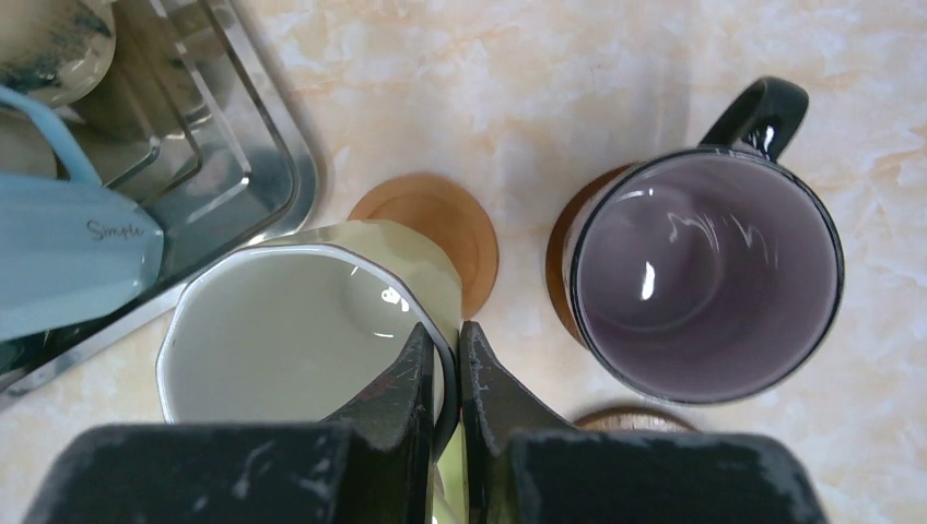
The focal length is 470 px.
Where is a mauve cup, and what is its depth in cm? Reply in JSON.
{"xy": [703, 255], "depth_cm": 24.0}
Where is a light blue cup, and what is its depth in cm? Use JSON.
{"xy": [82, 240], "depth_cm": 22.3}
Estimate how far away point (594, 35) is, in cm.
24.7
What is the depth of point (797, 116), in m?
0.16
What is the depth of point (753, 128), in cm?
16.6
